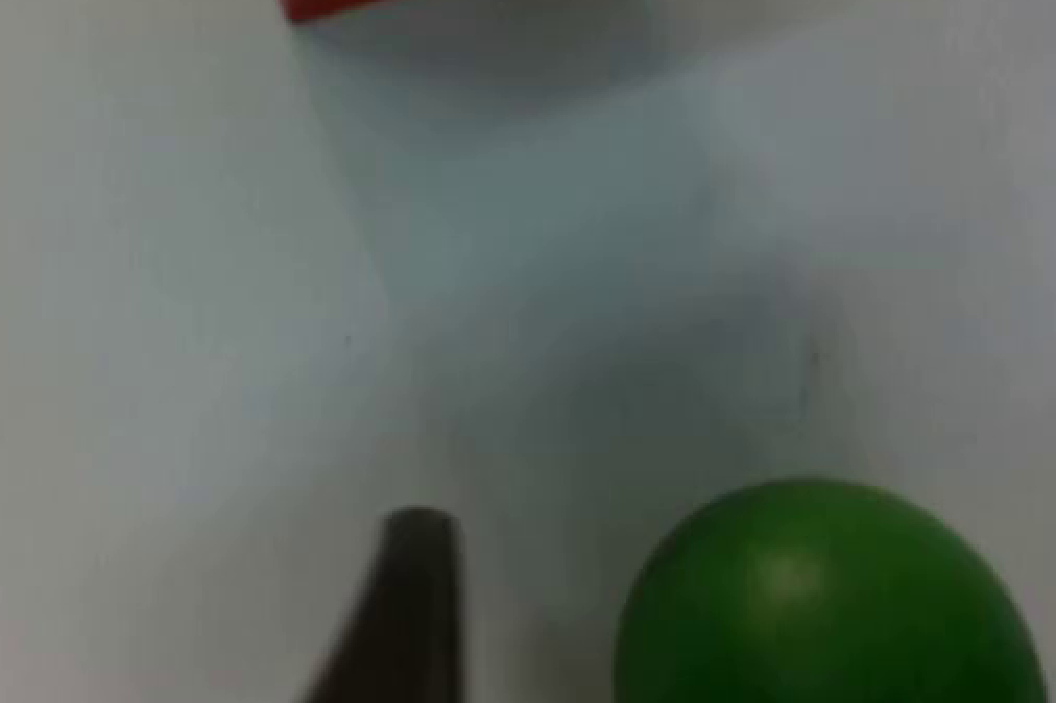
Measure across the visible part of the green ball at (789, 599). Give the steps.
Real size ≈ 3.5 cm
Opposite edges: (629, 599), (1009, 599)
Size in the image = 1009 - 629 = 380 px
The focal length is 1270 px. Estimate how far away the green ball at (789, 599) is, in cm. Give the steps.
Depth = focal length · real size / size in the image = 1270 · 3.5 / 380 = 11.7 cm
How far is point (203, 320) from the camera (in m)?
0.150
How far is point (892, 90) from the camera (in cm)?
16.2
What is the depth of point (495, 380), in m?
0.152
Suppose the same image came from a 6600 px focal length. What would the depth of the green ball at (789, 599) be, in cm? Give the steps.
Depth = focal length · real size / size in the image = 6600 · 3.5 / 380 = 60.8 cm
